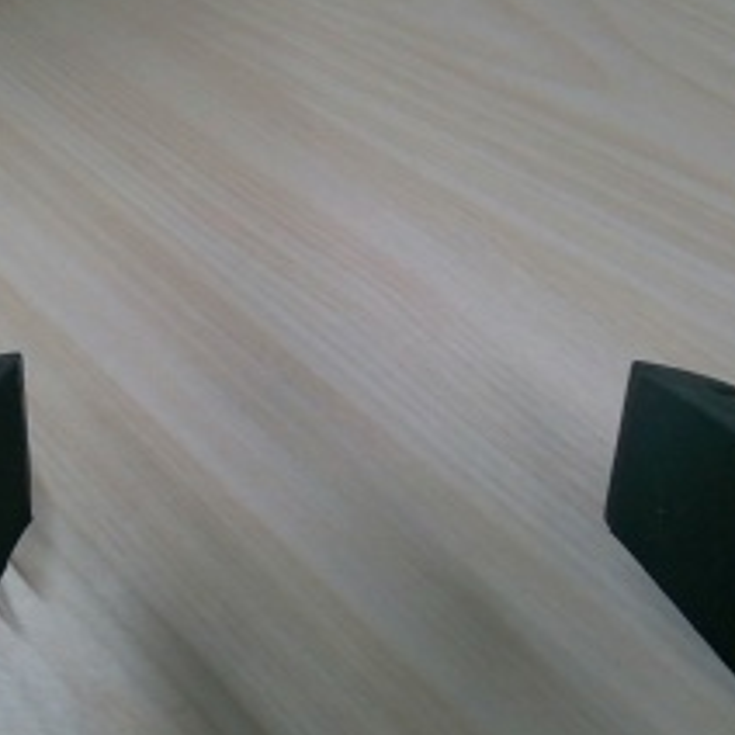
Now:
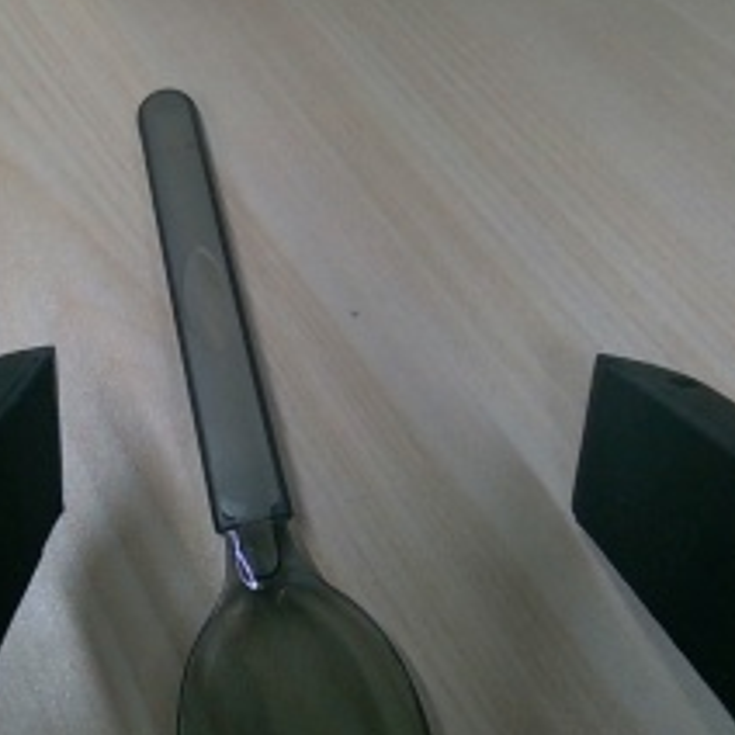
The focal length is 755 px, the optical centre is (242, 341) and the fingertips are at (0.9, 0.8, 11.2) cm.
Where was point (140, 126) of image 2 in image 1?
out of view
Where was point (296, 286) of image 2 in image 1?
out of view
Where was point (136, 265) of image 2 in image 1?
out of view
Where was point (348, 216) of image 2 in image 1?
out of view
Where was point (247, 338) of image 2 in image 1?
out of view
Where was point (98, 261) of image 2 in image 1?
out of view
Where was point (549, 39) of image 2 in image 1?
[112, 30]
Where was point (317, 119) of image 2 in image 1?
out of view
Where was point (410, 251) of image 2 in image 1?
[13, 180]
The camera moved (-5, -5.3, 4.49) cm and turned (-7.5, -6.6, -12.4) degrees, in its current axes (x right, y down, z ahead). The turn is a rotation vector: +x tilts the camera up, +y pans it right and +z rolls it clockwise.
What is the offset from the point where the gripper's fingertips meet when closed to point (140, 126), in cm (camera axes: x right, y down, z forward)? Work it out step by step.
Match in image 1: out of view, so can't triangulate
Estimated depth ≈ 13.8 cm
Right of the camera = (x − centre x) × depth ÷ focal length = (140 − 242) × 13.8 ÷ 755 = -1.9 cm
Down from the camera = (y − centre y) × depth ÷ focal length = (126 − 341) × 13.8 ÷ 755 = -3.9 cm
From the fingertips = (right, down, depth) − fingertips = (-1.9, -3.9, 13.8) − (0.9, 0.8, 11.2) = (-2.8, -4.7, 2.6) cm
Would closing now pinch that exact spot? no
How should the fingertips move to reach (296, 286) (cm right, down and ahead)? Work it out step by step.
Match in image 1: out of view, so can't triangulate
Estimated depth ≈ 12.6 cm
Right of the camera = (x − centre x) × depth ÷ focal length = (296 − 242) × 12.6 ÷ 755 = 0.9 cm
Down from the camera = (y − centre y) × depth ÷ focal length = (286 − 341) × 12.6 ÷ 755 = -0.9 cm
From the fingertips = (right, down, depth) − fingertips = (0.9, -0.9, 12.6) − (0.9, 0.8, 11.2) = (0.0, -1.7, 1.4) cm
Would closing now pinch that exact spot? no
